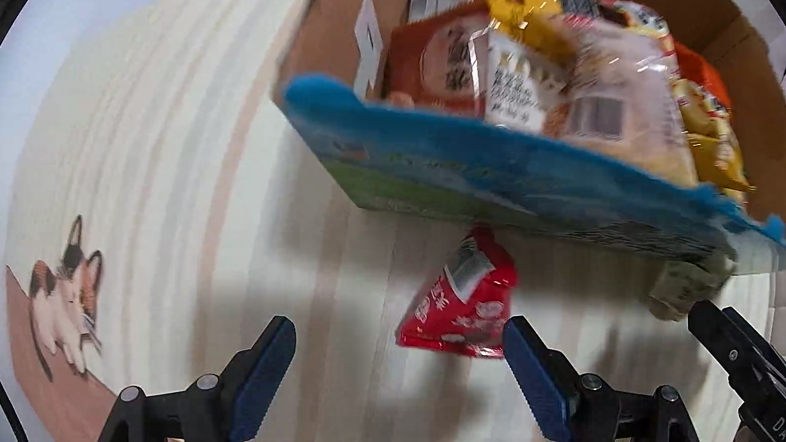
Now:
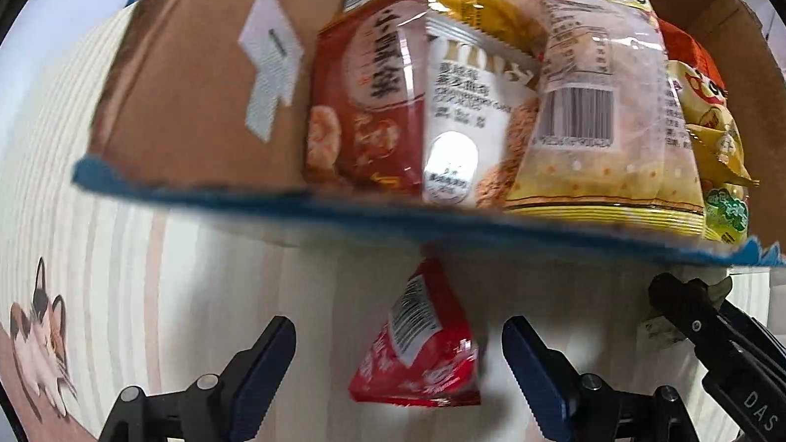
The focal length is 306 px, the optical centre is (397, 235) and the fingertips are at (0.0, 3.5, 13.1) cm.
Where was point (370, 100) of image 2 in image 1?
[444, 92]
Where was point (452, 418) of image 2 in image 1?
[486, 372]
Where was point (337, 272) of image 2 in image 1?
[397, 232]
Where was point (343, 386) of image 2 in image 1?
[392, 332]
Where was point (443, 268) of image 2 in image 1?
[493, 232]
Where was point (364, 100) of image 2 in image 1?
[439, 92]
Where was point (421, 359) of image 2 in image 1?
[474, 301]
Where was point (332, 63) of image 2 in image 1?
[407, 58]
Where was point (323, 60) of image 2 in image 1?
[398, 55]
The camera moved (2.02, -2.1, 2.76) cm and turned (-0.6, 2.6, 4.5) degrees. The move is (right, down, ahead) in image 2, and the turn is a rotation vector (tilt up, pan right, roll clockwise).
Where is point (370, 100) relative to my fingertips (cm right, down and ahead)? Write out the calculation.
In image 1: (444, 92)
Lens distortion: too large to triangulate
Depth ~ 11.1 cm
Right of the camera ~ -1.1 cm
Down from the camera ~ -5.3 cm
From the fingertips = (right, down, depth) - fingertips = (-1.1, -5.3, 11.1) - (0.0, 3.5, 13.1) = (-1.1, -8.8, -2.0) cm
Is that point where the fingertips would close? no
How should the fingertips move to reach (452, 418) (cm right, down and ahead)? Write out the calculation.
In image 1: (486, 372)
Lens distortion: too large to triangulate
Depth ~ 13.2 cm
Right of the camera ~ 2.8 cm
Down from the camera ~ 9.2 cm
From the fingertips = (right, down, depth) - fingertips = (2.8, 9.2, 13.2) - (0.0, 3.5, 13.1) = (2.8, 5.7, 0.1) cm
Is that point where the fingertips would close? no
